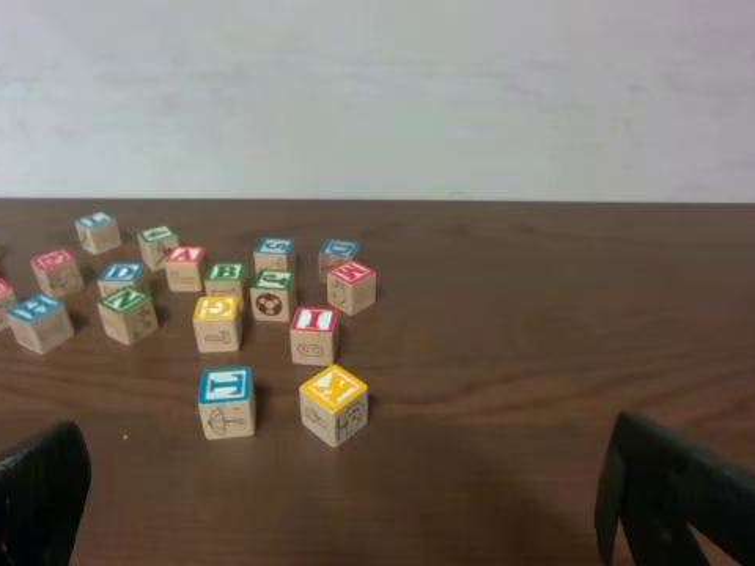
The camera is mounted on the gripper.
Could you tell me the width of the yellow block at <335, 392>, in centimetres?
Approx. 4.2 centimetres.
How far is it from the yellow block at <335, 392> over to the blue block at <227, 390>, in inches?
Approx. 2.5 inches.
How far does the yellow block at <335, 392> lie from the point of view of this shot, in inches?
Approx. 11.9 inches.
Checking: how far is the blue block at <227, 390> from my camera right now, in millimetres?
Approx. 304 millimetres.
